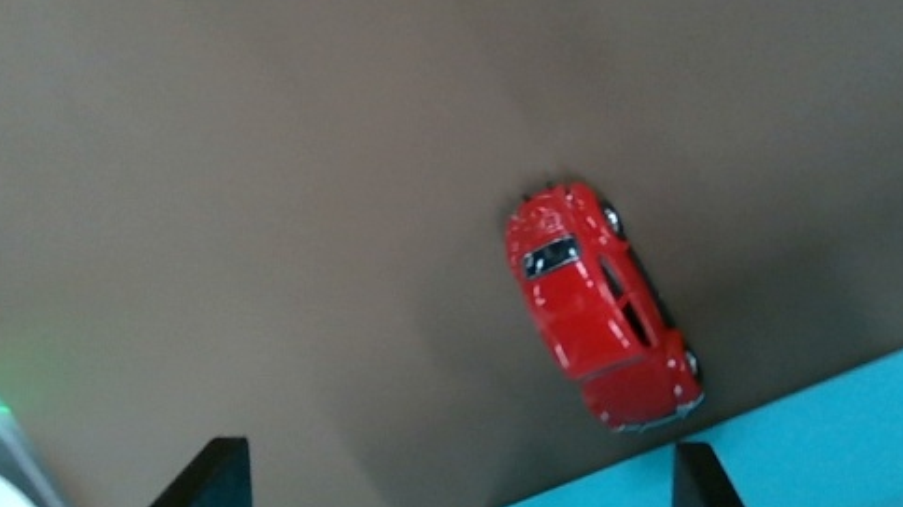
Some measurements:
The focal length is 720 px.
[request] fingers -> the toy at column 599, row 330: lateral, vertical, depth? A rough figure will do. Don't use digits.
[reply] Right by four centimetres, then up by zero centimetres, then forward by nine centimetres.
